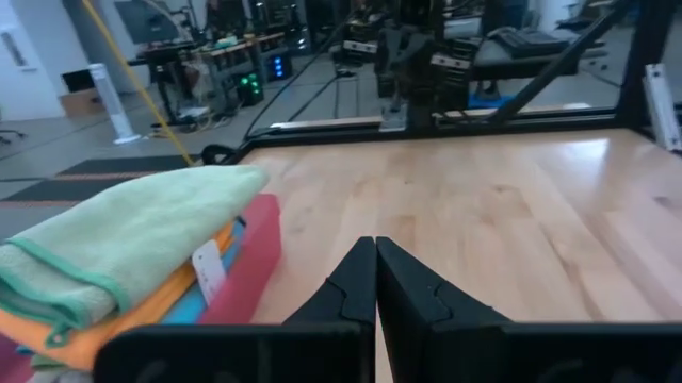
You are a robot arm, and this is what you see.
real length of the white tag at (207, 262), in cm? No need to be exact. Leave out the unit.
4
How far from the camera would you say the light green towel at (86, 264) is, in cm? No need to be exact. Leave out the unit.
21
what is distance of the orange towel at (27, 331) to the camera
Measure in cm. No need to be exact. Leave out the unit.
21
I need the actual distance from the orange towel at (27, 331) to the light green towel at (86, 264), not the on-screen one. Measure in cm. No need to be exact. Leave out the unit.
5
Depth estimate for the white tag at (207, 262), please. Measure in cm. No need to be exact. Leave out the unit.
27
